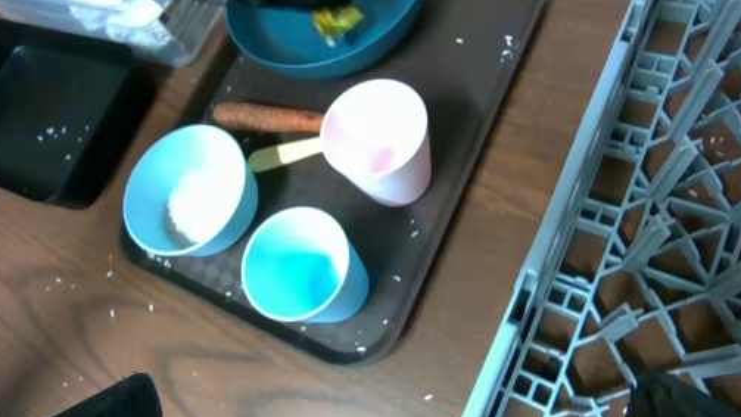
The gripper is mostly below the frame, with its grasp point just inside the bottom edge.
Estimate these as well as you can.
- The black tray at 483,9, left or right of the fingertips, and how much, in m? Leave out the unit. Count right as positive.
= 0.09
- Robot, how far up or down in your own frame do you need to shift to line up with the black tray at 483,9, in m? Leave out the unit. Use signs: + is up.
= 0.08
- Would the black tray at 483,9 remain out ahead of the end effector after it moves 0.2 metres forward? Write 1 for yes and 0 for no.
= 1
